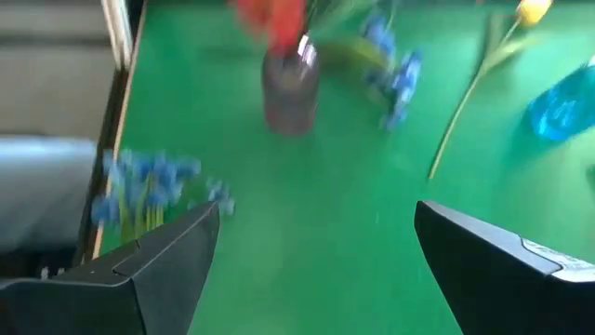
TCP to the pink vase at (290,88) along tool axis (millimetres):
213
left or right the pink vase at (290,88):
left
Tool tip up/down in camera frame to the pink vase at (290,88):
up
